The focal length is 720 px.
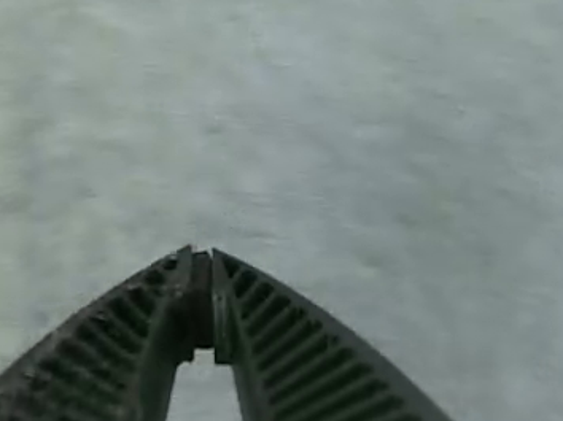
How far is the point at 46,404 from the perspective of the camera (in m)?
0.09

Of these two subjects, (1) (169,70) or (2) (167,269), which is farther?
(1) (169,70)

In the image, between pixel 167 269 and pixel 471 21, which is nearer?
pixel 167 269

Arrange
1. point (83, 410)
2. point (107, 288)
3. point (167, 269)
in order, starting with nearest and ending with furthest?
point (83, 410) < point (167, 269) < point (107, 288)

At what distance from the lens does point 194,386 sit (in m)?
0.31

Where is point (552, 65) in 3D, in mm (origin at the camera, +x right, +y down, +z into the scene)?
(143, -77, 385)

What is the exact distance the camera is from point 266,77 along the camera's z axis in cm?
35.7

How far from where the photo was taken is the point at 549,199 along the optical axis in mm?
364

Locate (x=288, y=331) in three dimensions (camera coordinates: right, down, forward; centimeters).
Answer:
(0.1, 1.8, 11.0)

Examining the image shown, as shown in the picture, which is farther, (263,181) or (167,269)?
(263,181)

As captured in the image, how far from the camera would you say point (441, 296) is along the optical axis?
0.34 metres

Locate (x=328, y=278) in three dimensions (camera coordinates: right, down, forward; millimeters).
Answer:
(21, 31, 333)

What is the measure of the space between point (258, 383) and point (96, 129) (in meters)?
0.25

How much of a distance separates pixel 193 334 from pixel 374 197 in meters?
0.23

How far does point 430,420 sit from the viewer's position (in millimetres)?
93

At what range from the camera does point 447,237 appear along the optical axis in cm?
34.9

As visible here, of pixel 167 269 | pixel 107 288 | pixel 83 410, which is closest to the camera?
pixel 83 410

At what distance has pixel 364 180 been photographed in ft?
1.15

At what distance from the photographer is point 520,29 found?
38.8 cm

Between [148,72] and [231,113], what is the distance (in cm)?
4.5

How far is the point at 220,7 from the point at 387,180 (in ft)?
0.40

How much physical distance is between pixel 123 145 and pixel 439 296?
0.16m

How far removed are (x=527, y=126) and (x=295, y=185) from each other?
126 millimetres
